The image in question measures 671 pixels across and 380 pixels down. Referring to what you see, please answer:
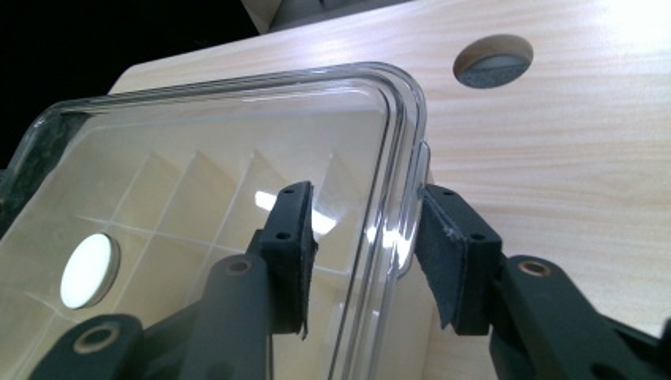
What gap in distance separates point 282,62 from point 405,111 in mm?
258

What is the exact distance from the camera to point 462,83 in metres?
0.233

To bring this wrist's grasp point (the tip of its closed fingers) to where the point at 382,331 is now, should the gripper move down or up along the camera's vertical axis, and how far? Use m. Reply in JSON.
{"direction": "down", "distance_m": 0.026}

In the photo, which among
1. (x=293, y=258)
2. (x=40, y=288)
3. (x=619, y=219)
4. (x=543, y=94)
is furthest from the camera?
(x=40, y=288)

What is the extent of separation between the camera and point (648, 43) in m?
0.186

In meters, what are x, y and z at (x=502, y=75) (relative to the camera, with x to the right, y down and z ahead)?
(0.112, -0.077, 0.227)

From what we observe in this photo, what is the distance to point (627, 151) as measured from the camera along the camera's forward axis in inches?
6.49

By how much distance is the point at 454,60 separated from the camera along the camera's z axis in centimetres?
24.1

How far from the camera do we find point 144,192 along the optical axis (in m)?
0.232

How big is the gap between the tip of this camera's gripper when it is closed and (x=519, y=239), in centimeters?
10.0

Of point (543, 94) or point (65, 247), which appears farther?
point (65, 247)

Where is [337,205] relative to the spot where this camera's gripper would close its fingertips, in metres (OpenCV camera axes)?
(-0.007, -0.001, 0.061)

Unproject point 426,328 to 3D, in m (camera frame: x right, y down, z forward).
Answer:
(0.043, 0.063, 0.158)

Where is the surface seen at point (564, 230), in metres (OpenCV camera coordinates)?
(0.109, 0.019, 0.161)

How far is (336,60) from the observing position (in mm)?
302

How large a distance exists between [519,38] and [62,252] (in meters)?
0.351

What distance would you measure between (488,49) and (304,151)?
0.158 metres

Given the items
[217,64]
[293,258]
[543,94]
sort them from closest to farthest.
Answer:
[293,258] < [543,94] < [217,64]

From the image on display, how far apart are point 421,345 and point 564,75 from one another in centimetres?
17.3

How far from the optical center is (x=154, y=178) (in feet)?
0.774

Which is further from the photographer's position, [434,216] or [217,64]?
[217,64]

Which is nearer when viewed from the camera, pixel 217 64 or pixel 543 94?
pixel 543 94

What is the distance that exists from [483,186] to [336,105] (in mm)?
93

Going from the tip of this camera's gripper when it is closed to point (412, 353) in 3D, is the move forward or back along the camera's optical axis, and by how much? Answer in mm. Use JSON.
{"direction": "forward", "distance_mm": 24}

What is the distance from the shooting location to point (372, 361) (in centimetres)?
8.0

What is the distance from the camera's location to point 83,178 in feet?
0.831

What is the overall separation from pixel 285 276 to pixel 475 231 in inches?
1.68
